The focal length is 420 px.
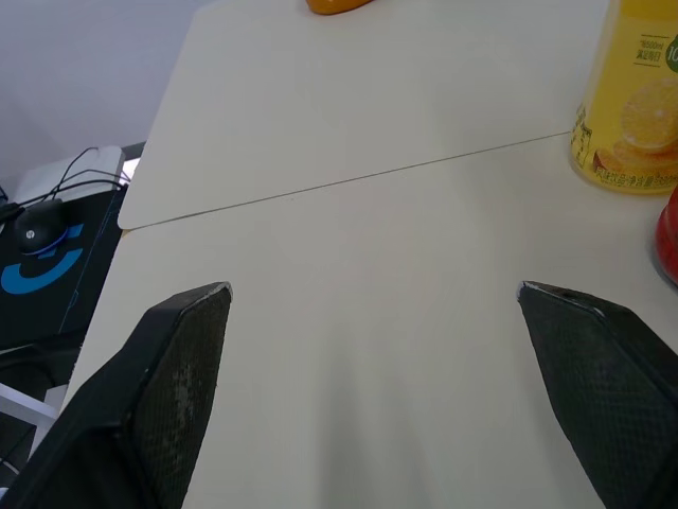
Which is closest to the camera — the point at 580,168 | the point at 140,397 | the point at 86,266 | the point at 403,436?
the point at 140,397

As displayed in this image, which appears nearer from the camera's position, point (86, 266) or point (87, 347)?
point (87, 347)

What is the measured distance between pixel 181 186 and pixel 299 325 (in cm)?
15.6

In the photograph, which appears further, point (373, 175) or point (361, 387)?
point (373, 175)

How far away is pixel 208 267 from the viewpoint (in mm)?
236

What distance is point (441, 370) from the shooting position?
6.60 inches

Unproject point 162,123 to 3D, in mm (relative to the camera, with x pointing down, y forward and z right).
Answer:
(-113, 358, -153)

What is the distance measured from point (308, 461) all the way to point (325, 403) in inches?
0.89

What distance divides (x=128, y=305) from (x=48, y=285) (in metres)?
0.400

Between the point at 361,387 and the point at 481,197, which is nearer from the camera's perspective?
the point at 361,387

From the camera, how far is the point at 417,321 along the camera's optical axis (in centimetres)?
18.4

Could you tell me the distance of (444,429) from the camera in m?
0.153

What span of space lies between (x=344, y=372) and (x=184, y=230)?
14.6 centimetres

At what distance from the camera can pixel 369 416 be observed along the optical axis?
0.163 metres

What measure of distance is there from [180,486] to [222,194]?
22.7cm

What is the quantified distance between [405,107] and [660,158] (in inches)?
6.12

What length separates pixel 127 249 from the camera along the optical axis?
0.264 metres

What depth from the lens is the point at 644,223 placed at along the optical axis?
19.2 cm

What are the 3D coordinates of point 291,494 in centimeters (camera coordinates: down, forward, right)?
(8.7, 15.0, -1.7)

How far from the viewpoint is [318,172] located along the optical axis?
0.267 meters

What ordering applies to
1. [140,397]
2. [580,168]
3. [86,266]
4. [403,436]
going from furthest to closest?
[86,266] > [580,168] > [403,436] > [140,397]

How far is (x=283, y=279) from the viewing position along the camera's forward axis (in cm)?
21.7

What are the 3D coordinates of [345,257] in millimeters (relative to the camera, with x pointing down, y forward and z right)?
(1, 217, 3)
